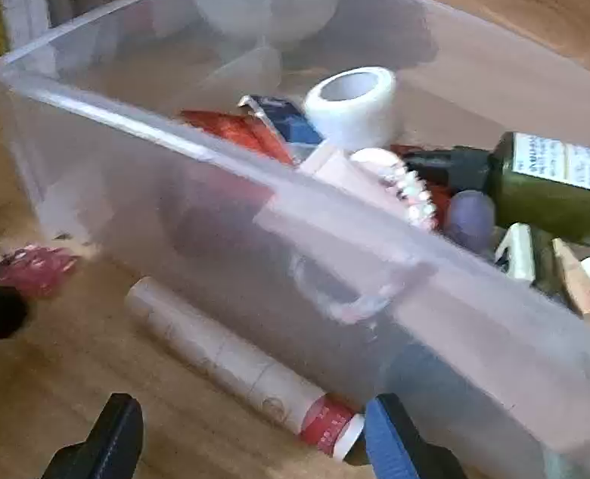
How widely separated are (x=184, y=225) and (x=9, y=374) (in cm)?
8.1

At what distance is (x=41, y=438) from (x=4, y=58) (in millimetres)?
119

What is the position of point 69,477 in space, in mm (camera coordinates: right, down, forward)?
(-41, 43, 70)

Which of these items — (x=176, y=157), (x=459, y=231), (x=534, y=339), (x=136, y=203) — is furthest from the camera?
(x=459, y=231)

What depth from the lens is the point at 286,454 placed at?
0.409 ft

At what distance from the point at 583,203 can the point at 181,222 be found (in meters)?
0.15

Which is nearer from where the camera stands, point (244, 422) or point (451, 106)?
point (244, 422)

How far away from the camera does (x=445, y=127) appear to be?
230mm

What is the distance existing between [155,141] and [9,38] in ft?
0.87

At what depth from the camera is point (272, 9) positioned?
0.23 metres

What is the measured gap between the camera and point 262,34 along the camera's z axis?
23.7cm

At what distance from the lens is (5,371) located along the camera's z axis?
129 mm

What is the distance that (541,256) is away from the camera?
0.14 metres

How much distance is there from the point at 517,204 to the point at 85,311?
0.17 metres

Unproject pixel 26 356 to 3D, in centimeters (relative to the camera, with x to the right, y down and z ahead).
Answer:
(-8.9, 3.8, 13.4)

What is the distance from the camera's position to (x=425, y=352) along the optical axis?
10.1cm

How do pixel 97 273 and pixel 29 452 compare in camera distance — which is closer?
pixel 29 452

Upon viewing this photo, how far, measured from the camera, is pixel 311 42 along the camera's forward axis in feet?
0.77

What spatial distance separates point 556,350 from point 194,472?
0.10 meters

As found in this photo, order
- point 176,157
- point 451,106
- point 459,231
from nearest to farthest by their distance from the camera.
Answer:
point 176,157, point 459,231, point 451,106

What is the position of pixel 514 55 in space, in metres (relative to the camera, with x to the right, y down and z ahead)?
(0.100, -0.085, 0.184)

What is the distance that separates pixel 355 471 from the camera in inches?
4.84

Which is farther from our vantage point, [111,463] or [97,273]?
[97,273]
